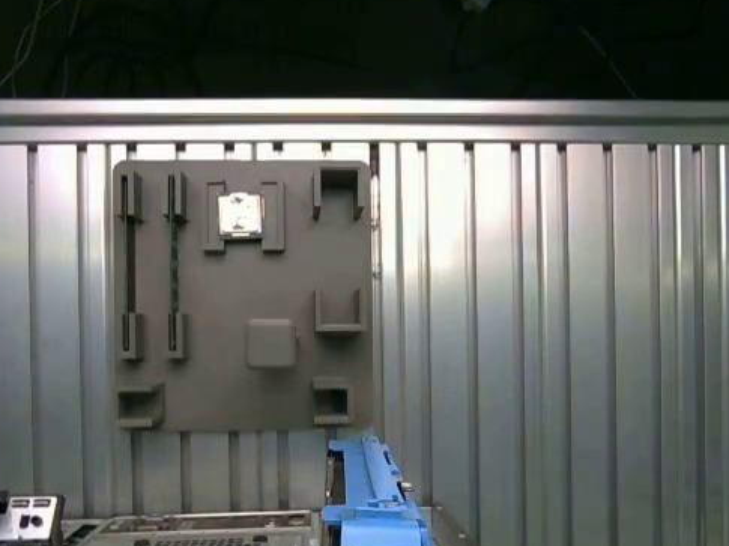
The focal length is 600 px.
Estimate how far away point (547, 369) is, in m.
0.503
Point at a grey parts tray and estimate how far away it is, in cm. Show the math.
Location: (244, 269)
Opposite edges: (242, 163), (242, 429)
Apparent span = 429 − 163 = 266 px
Actual span ≈ 21.4 cm
Depth = focal length × actual span / apparent span = 600 × 21.4 / 266 = 48.3 cm
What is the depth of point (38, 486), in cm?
48.3
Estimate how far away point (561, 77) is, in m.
1.356
